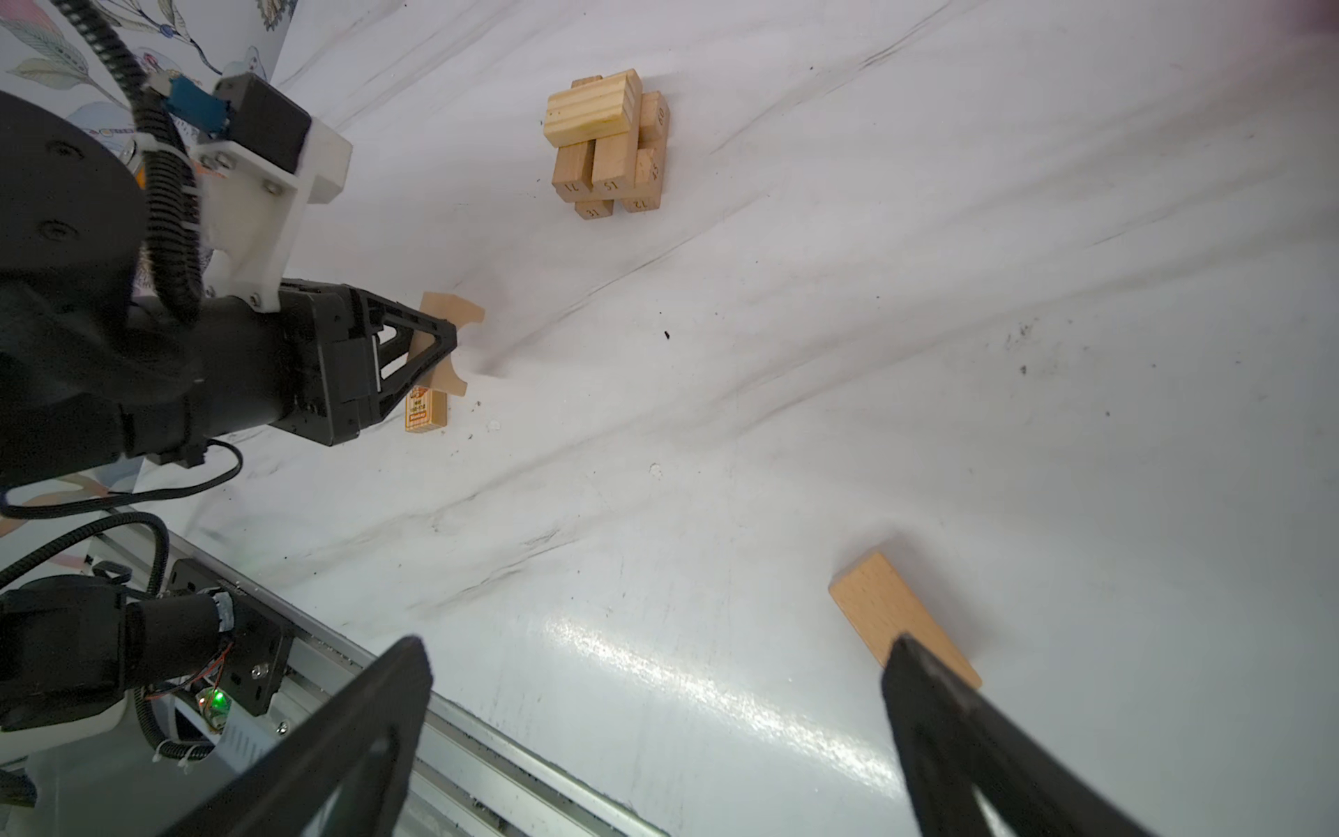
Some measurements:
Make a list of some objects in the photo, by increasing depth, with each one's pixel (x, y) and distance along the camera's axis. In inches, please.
1. wooden block: [872, 596], 8.2 in
2. wooden block: [609, 106], 11.5 in
3. wooden block: [614, 164], 11.8 in
4. wooden block: [572, 176], 12.3 in
5. wooden block: [653, 111], 12.4 in
6. wooden block: [590, 209], 13.5 in

